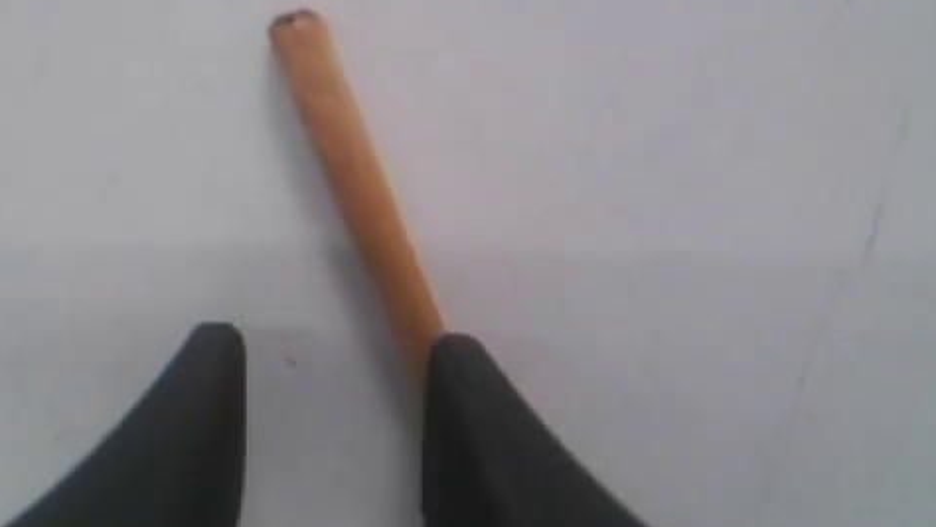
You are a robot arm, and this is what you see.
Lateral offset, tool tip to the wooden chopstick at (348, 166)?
Right by 0.2 centimetres
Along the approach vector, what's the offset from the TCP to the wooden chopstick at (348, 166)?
1.9 centimetres
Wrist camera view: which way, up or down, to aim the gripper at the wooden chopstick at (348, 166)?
Up
